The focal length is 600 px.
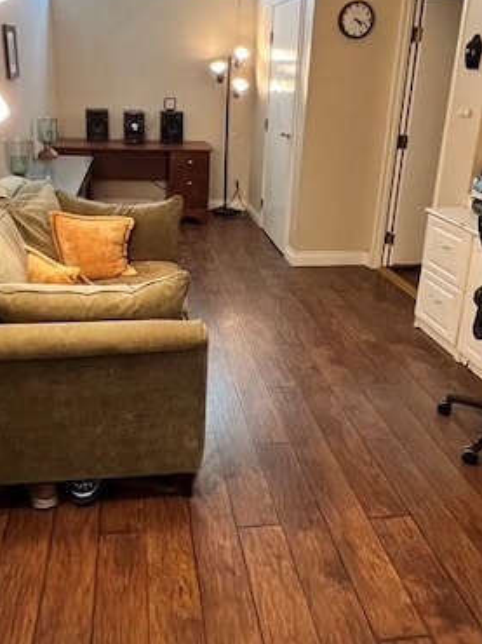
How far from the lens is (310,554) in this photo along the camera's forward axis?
204 cm

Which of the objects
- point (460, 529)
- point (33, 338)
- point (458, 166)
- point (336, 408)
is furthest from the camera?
point (458, 166)

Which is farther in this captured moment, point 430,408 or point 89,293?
point 430,408

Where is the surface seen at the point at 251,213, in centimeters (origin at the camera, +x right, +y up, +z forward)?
(9, 116, 619)

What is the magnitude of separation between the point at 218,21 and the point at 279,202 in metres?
2.20

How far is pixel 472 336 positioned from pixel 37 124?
3746mm

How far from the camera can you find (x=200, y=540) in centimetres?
206

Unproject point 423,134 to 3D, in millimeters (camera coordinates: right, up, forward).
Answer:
(1323, 1388, 4371)

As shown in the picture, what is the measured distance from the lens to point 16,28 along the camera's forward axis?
396 centimetres

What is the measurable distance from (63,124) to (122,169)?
875mm

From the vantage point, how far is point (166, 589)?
186 centimetres

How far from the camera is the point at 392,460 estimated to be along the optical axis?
8.31 ft

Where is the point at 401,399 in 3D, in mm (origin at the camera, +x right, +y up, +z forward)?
(756, -354, 2965)

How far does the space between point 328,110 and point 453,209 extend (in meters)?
1.46

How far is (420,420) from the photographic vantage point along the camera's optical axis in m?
2.81

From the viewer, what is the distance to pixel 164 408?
2.05m

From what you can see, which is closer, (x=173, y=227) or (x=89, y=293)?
(x=89, y=293)

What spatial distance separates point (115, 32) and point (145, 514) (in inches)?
202

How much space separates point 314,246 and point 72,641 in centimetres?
357

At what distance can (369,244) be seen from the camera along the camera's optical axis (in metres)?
4.82

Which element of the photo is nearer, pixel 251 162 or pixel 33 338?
pixel 33 338

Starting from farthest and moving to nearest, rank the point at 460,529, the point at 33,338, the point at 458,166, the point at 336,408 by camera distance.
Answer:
the point at 458,166, the point at 336,408, the point at 460,529, the point at 33,338

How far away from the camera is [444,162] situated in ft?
12.2
